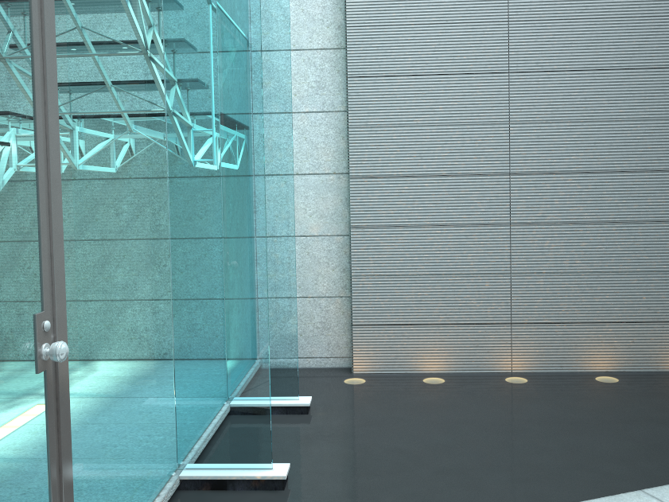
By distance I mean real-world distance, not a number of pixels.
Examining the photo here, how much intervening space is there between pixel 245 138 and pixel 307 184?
1.90 metres

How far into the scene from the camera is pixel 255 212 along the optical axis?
272cm

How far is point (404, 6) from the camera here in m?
4.29

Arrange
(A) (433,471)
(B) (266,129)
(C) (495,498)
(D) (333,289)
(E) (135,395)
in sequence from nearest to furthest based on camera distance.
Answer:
(E) (135,395) < (C) (495,498) < (A) (433,471) < (B) (266,129) < (D) (333,289)

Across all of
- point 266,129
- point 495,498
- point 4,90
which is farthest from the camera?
point 266,129

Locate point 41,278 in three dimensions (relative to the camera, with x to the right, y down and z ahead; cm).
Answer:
(-71, 7, 171)

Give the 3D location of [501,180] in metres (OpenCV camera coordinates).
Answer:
(1.03, -0.44, 4.33)

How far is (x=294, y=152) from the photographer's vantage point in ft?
15.0

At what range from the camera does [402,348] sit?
445cm

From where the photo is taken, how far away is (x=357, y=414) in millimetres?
3674

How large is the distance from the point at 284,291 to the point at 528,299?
1630 mm

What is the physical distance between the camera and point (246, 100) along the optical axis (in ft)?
8.82

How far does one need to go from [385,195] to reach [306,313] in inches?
37.4

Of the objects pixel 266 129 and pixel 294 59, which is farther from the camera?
pixel 294 59

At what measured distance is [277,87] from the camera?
142 inches

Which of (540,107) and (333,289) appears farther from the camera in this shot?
(333,289)

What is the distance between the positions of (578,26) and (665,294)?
1.73 m

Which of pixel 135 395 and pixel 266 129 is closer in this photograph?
pixel 135 395

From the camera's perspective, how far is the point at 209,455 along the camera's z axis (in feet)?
9.22

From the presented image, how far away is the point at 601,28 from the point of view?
422 cm

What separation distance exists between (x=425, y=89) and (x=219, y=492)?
2680mm

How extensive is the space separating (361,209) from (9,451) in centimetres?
305

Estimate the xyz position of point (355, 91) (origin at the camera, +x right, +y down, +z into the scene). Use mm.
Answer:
(128, -992, 4343)
